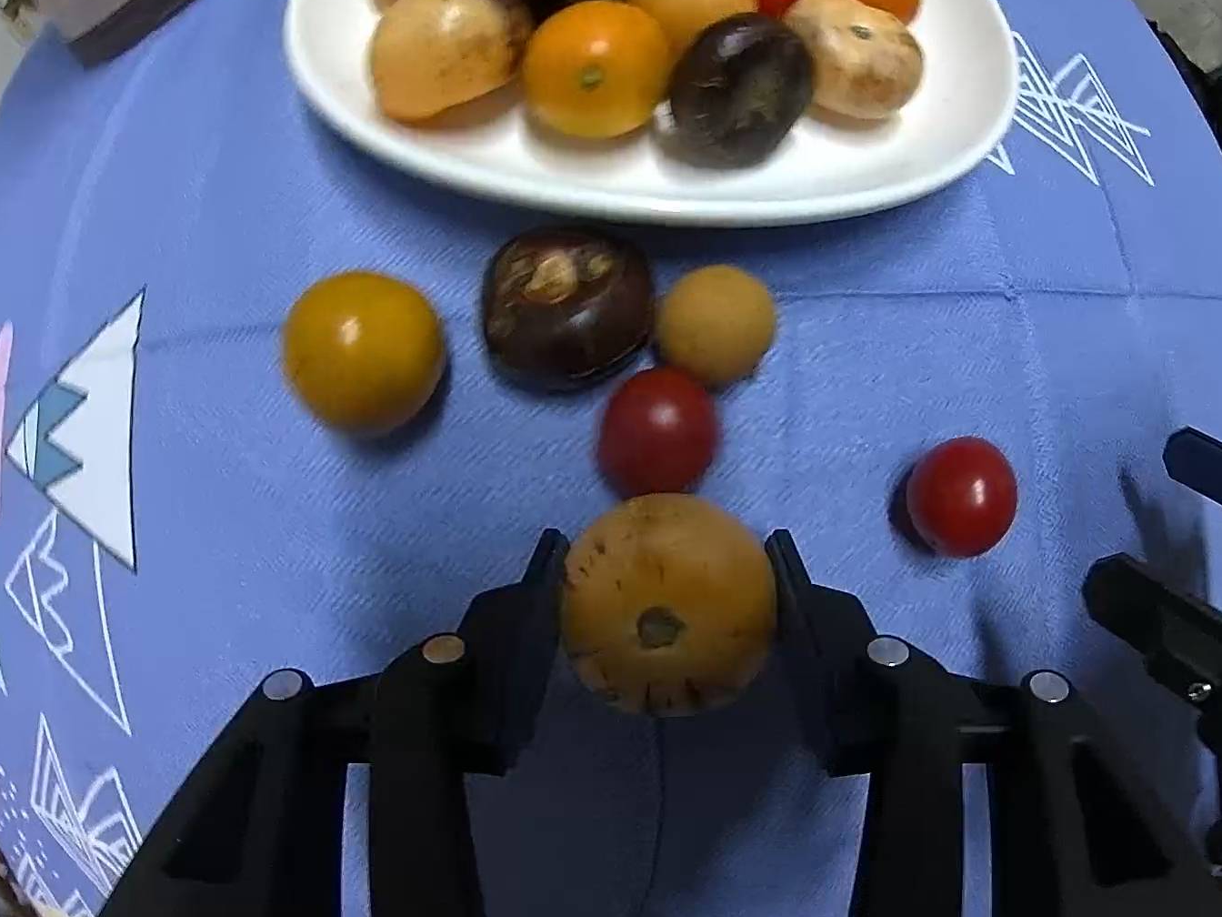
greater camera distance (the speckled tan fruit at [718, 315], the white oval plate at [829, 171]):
the white oval plate
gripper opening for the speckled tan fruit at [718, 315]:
0.025 m
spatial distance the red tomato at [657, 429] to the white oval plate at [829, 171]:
0.091 m
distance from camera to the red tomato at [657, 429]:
0.112 m
